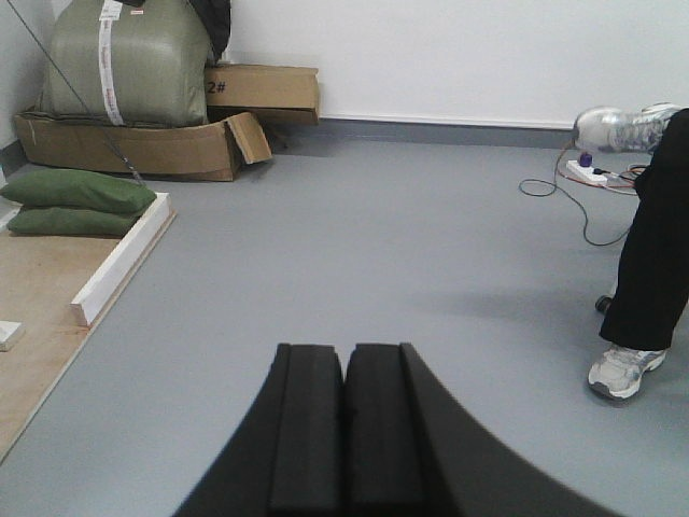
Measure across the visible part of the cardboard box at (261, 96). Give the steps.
True span ≈ 25.2 cm
Endpoints: (261, 121), (263, 66)
Span in the image = sqrt((263 - 261)^2 + (121 - 66)^2) = 55 px
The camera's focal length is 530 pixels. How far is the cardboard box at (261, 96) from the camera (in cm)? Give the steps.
Distance from the camera = focal length * true span / span in the image = 530 * 25.2 / 55 = 242.8 cm
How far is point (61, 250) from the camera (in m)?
1.810
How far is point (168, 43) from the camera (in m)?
2.115
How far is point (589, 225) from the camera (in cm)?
205.9
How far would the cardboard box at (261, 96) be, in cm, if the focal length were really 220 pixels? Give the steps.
Distance from the camera = focal length * true span / span in the image = 220 * 25.2 / 55 = 100.8 cm
